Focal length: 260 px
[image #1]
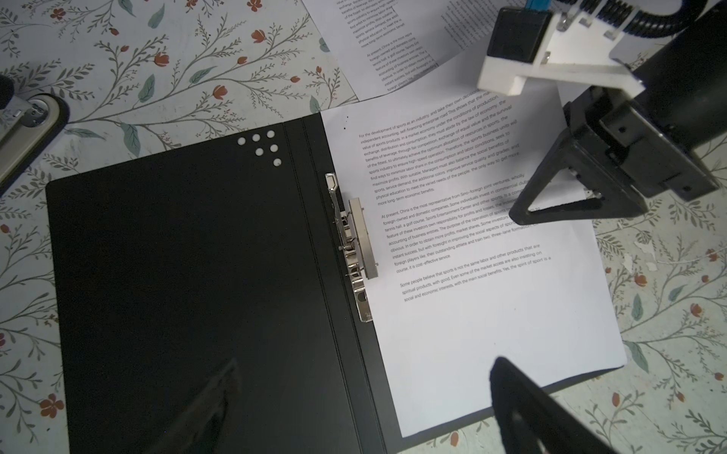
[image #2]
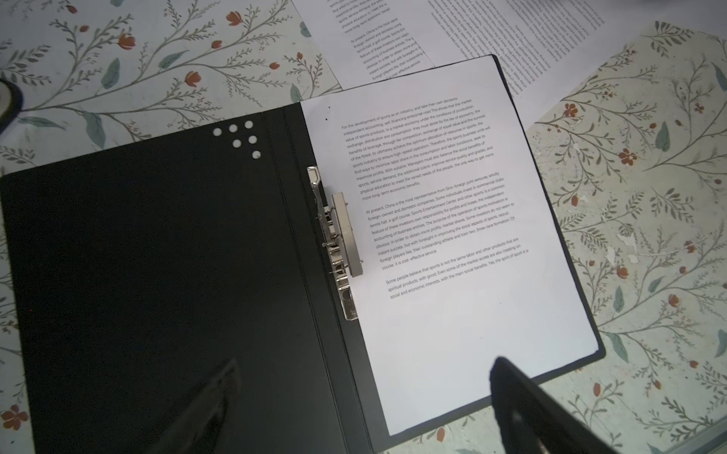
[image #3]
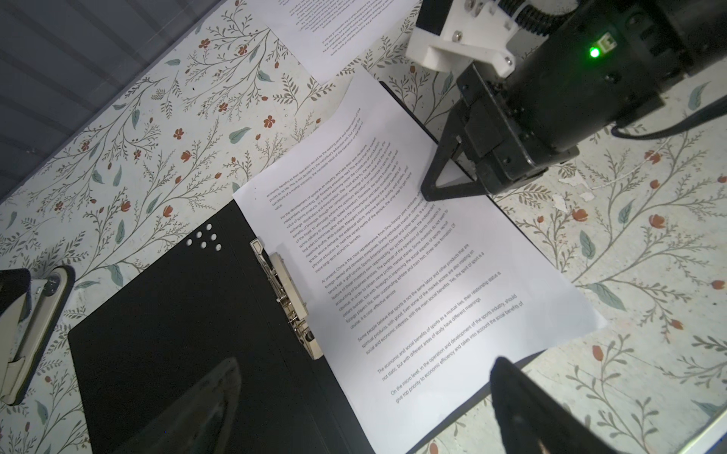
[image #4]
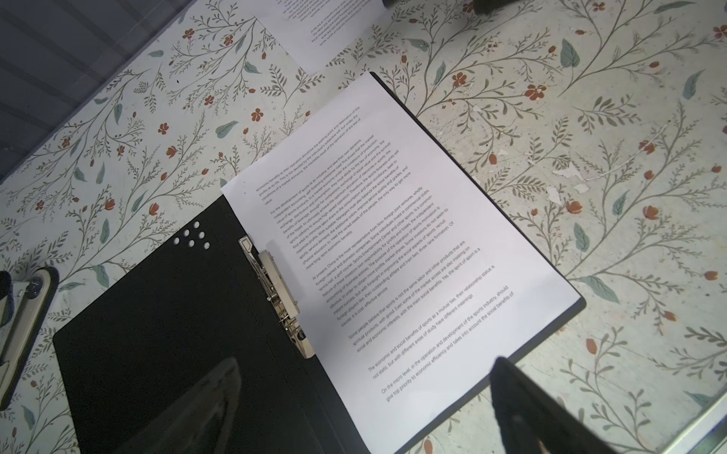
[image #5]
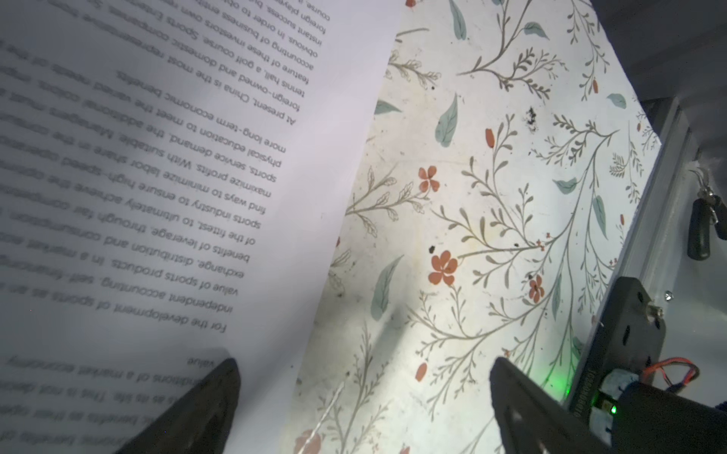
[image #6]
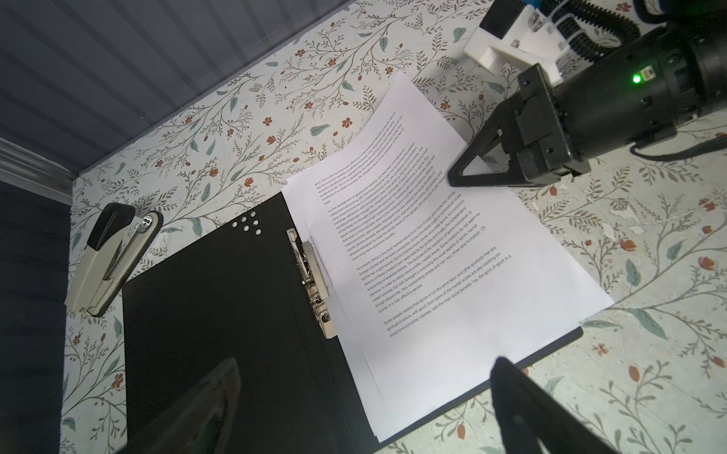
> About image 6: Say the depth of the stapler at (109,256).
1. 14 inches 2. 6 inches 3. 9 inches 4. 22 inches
1.
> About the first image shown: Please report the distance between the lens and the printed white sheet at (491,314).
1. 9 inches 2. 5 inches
1.
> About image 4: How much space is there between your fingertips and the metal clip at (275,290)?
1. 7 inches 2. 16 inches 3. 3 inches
1.
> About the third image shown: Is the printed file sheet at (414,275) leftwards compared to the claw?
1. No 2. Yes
1.
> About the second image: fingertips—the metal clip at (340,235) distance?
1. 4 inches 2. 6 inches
2.
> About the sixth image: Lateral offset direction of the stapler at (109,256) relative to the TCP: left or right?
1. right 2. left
2.
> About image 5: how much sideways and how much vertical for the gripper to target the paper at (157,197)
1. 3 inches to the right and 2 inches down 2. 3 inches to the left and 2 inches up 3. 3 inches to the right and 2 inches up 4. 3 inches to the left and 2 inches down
2.
